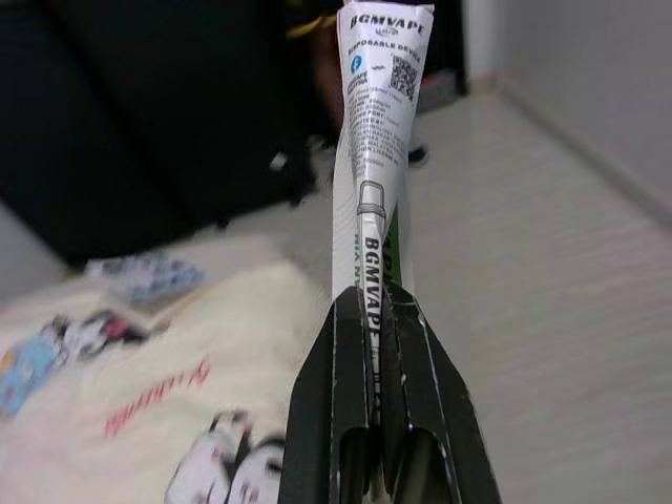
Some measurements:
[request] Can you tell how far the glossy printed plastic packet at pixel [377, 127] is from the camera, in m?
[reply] 0.113 m
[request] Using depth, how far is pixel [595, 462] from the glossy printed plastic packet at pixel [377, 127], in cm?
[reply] 92.3 cm
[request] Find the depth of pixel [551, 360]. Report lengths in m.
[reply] 0.896 m
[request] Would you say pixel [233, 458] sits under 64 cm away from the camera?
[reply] Yes
